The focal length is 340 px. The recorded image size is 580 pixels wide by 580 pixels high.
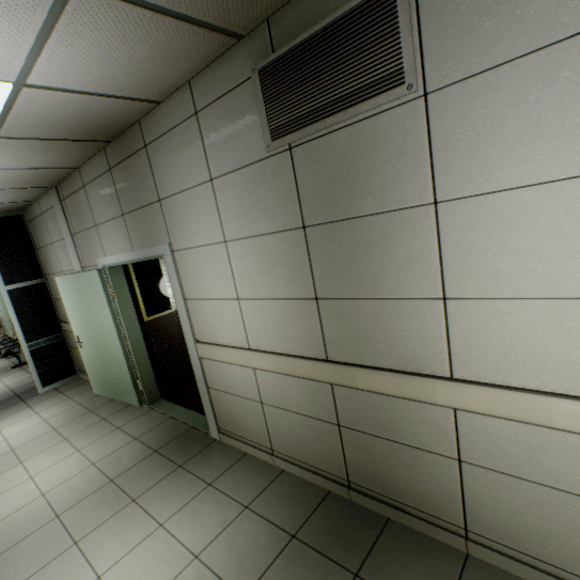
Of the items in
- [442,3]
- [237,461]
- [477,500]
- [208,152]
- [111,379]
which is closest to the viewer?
[442,3]

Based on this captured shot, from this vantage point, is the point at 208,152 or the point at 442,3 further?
the point at 208,152

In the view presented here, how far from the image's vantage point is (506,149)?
1.50m

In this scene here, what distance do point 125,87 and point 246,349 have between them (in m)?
2.15

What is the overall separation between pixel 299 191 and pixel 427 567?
7.96 ft

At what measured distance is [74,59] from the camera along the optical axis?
1935 mm

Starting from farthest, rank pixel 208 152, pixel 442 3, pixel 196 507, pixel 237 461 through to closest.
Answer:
pixel 237 461 > pixel 196 507 > pixel 208 152 > pixel 442 3

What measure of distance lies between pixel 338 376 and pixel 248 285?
100 centimetres

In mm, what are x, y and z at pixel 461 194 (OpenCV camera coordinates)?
(792, -437, 1642)

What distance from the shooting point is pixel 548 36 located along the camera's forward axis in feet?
4.39

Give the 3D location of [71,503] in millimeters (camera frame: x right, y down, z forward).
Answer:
(-2088, 2036, 3090)

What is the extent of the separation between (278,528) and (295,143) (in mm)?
2688

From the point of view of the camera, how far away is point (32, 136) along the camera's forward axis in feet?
9.35

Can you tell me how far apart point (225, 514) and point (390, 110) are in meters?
3.03

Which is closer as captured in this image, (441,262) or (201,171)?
(441,262)

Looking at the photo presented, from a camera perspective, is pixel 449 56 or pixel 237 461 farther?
pixel 237 461

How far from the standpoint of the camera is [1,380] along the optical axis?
7.34 meters

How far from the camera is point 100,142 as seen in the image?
3378 millimetres

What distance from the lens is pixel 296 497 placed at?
108 inches

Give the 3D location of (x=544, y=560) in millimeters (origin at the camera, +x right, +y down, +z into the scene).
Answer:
(1349, 1442, 1847)

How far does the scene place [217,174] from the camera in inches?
103

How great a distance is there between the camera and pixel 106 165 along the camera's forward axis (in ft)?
12.1

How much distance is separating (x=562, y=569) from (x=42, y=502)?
4.13m
